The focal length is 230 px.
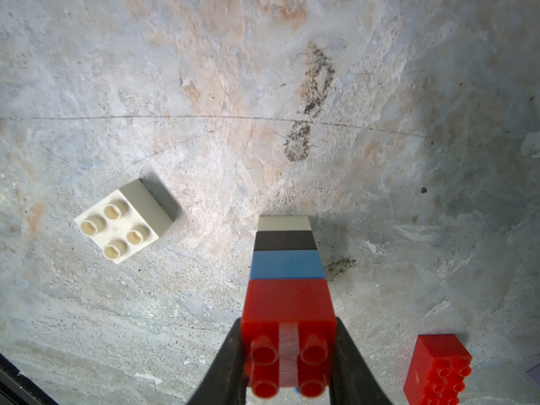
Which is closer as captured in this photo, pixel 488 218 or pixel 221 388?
pixel 221 388

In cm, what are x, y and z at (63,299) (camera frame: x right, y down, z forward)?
(-14.3, 6.3, 16.9)

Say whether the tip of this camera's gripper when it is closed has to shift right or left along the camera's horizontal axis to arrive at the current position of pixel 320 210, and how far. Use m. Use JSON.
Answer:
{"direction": "right", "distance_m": 0.027}

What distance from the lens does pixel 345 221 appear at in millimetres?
150

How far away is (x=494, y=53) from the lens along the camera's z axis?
0.374 feet

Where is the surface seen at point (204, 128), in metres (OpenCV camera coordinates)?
(-0.036, -0.039, 0.129)

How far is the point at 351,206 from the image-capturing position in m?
0.146

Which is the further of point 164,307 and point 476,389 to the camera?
point 476,389

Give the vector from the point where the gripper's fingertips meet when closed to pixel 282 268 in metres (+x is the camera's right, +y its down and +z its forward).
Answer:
(-0.001, -0.023, 0.003)

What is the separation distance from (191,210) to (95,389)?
7.08 inches

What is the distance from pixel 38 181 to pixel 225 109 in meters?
0.115

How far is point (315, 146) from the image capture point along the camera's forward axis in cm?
13.2

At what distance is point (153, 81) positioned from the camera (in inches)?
4.76

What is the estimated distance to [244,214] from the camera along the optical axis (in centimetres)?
14.7

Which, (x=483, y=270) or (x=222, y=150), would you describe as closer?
(x=222, y=150)

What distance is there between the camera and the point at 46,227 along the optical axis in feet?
0.493

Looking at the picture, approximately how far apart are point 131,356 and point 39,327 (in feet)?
0.214

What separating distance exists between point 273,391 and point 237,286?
9.1 cm

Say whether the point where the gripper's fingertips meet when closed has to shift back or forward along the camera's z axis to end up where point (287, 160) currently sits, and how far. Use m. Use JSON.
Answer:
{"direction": "forward", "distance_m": 0.039}

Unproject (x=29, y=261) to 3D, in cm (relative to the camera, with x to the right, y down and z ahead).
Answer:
(-15.5, 3.5, 15.8)

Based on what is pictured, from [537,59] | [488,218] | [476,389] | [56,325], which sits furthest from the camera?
[476,389]

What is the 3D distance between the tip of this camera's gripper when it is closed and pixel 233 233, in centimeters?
7.1

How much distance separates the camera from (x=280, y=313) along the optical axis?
0.077 m

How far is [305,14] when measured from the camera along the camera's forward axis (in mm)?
109

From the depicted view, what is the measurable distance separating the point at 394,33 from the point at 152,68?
0.409ft

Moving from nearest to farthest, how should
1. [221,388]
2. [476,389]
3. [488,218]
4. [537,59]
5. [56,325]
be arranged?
1. [221,388]
2. [537,59]
3. [488,218]
4. [56,325]
5. [476,389]

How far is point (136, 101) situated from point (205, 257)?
0.095 meters
